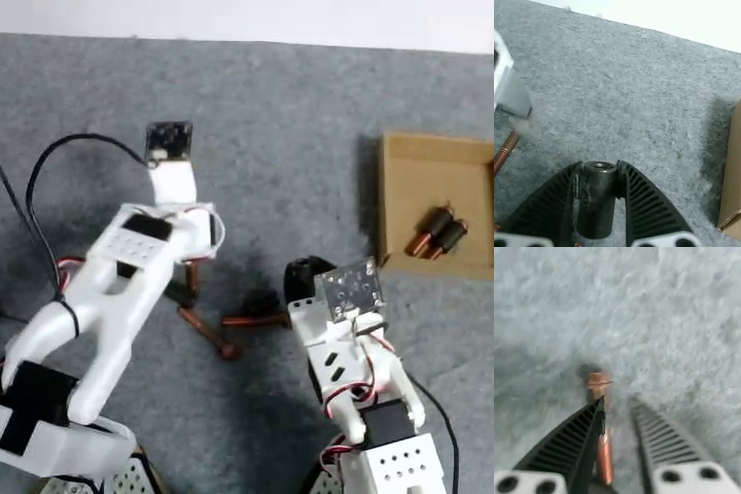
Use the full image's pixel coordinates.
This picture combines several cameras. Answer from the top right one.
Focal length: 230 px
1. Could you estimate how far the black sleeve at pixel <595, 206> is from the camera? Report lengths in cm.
11.4 centimetres
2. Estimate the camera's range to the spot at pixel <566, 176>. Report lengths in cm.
11.1 centimetres
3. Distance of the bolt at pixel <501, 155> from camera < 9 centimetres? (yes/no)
no
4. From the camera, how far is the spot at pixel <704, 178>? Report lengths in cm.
22.2 centimetres
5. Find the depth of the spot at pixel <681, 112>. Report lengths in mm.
284 millimetres
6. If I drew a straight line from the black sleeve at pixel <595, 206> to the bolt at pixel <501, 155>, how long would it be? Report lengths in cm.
13.0 centimetres
